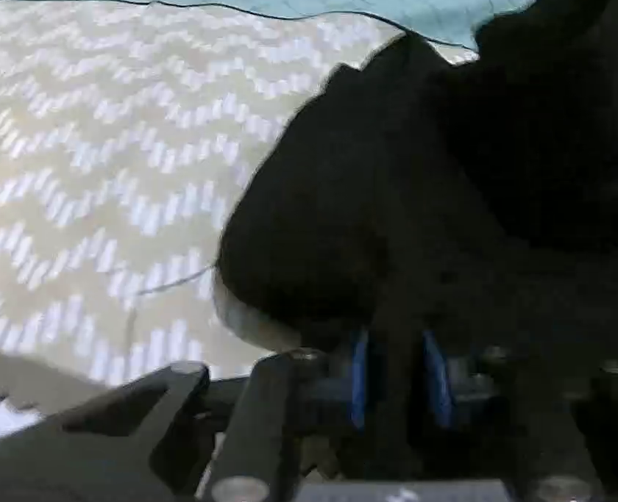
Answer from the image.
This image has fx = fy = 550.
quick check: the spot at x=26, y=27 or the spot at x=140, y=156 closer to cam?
spot at x=140, y=156
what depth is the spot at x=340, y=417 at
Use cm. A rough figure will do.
10
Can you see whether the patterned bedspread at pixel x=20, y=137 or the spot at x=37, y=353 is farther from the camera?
patterned bedspread at pixel x=20, y=137
